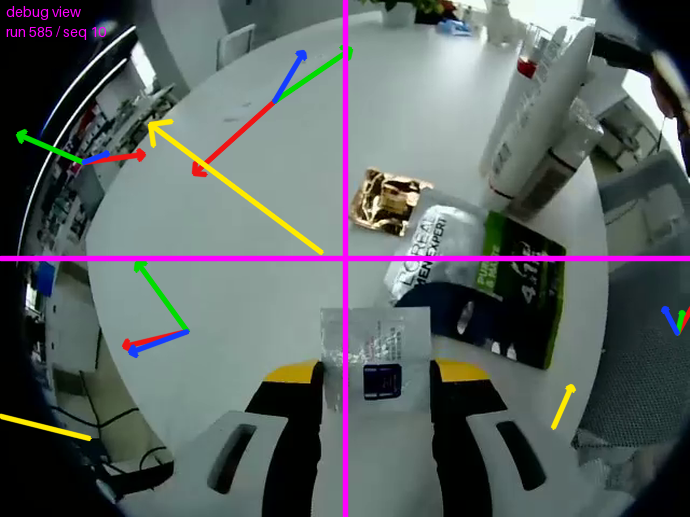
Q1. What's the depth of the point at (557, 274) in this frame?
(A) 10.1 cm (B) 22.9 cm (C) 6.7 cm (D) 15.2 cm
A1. D

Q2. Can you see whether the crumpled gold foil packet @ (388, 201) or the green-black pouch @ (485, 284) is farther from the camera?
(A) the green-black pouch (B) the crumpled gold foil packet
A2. B

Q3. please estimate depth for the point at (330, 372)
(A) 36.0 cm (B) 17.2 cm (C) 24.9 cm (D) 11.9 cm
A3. D

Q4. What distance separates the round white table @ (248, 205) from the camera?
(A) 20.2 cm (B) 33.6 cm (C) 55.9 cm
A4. A

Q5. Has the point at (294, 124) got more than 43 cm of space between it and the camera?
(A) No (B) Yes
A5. A

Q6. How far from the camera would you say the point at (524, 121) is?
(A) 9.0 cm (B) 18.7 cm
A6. A

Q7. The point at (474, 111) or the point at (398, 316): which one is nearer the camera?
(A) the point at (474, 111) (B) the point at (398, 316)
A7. B

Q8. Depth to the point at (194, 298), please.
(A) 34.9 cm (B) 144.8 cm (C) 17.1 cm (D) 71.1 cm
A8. C

